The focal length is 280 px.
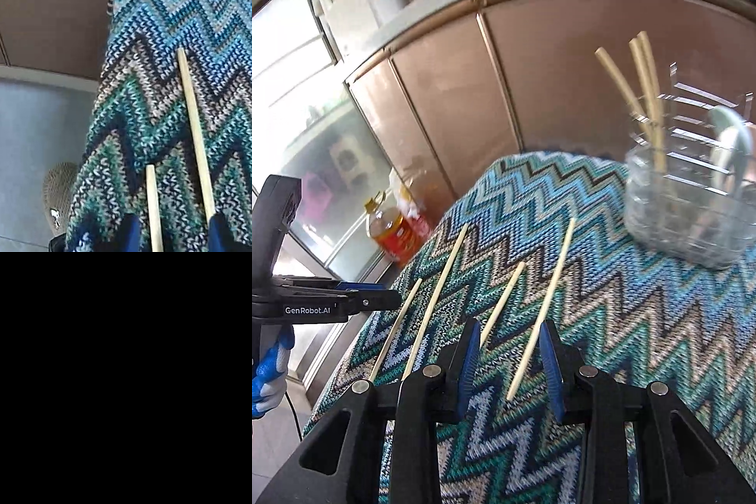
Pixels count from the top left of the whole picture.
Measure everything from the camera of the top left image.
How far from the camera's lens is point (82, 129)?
65.9 cm

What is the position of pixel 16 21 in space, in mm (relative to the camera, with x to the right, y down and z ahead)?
(-208, -194, 464)

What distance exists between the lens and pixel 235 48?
0.684ft

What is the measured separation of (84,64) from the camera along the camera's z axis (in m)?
0.573

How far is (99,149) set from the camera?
0.155 meters

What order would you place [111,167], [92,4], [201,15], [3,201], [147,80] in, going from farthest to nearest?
[3,201], [92,4], [201,15], [147,80], [111,167]

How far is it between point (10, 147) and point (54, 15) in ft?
1.082

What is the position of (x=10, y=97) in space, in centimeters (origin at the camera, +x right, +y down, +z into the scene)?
(-29.6, -7.6, 66.6)

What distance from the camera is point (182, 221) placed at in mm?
152

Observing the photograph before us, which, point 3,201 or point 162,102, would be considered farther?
point 3,201

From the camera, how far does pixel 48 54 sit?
0.551 m

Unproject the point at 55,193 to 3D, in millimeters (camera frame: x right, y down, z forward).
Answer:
(-152, 139, 560)

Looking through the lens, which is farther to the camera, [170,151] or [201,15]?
[201,15]

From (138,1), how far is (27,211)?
518mm

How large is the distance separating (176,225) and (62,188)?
1.469 ft

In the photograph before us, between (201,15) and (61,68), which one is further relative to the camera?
(61,68)

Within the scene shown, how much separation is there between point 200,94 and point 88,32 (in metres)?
0.351

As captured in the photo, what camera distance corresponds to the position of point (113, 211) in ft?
0.479

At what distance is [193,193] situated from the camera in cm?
15.9

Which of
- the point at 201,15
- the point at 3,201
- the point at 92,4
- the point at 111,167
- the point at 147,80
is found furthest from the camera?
the point at 3,201

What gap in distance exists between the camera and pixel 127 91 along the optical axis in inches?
6.68

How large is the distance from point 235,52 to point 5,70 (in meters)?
0.573

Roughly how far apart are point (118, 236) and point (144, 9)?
16.1 centimetres
